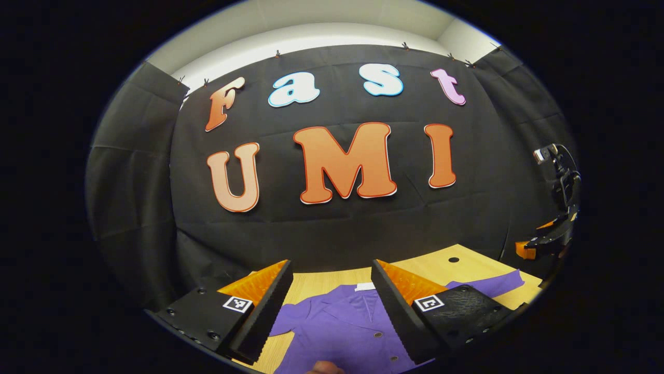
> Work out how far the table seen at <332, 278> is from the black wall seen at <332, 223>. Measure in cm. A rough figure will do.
Around 31 cm
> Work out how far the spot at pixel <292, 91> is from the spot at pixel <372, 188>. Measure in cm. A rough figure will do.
Around 61 cm
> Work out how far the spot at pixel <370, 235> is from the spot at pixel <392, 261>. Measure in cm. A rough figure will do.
Around 21 cm
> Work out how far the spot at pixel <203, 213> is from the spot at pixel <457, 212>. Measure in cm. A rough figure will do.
Around 127 cm
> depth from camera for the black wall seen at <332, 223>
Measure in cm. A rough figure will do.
Around 67 cm
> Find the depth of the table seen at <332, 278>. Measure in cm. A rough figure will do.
Around 68 cm
